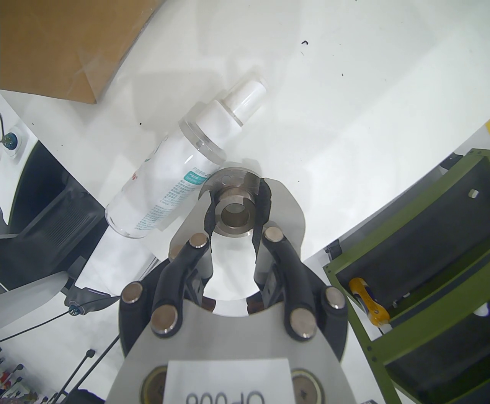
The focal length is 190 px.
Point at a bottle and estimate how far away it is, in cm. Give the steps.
Position in the image: (189, 155)
Edge pixels: (167, 136), (210, 175)
Apparent size = sqrt((210 - 167)^2 + (175 - 136)^2) = 58 px
Actual size: about 3.8 cm
Distance from the camera = focal length * actual size / apparent size = 190 * 3.8 / 58 = 12.4 cm
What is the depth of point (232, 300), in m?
0.196
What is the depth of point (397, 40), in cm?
10.6
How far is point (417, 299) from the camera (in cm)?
65.3
